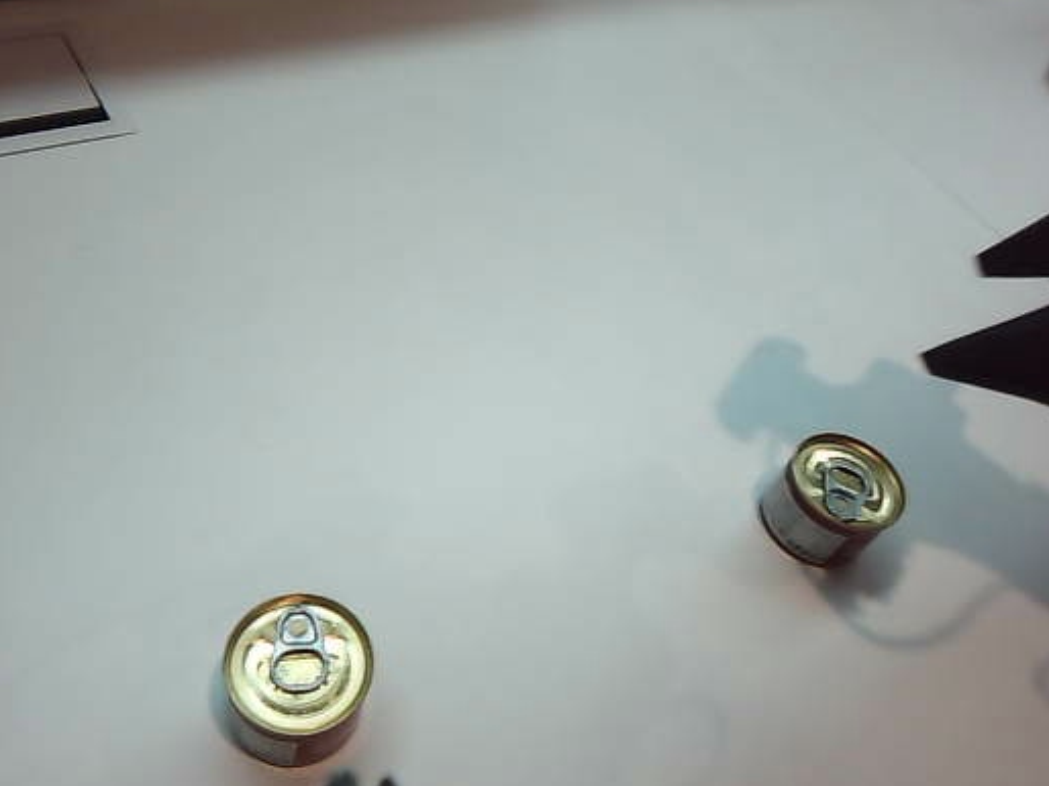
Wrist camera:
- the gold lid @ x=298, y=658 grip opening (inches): 2.0
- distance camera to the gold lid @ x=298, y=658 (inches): 12.9
